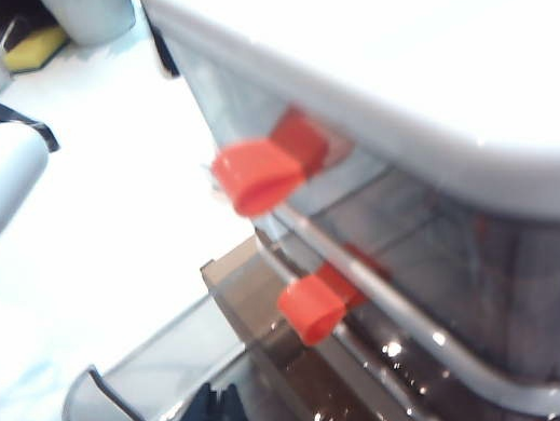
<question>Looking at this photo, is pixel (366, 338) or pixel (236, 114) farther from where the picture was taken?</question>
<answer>Pixel (366, 338).</answer>
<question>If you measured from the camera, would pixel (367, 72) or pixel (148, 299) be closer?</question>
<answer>Pixel (367, 72).</answer>
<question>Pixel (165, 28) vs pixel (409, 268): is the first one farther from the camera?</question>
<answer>Yes.</answer>
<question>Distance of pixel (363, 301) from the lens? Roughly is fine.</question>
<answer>5 in.</answer>
